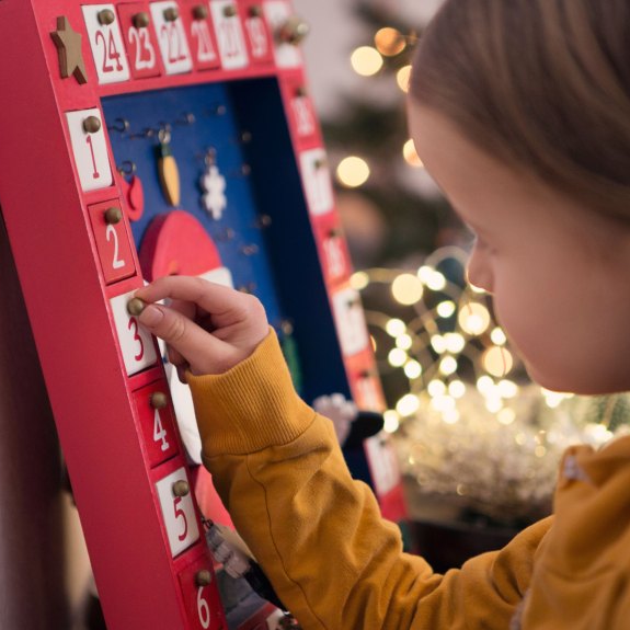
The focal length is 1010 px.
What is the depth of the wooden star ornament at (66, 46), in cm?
68.0
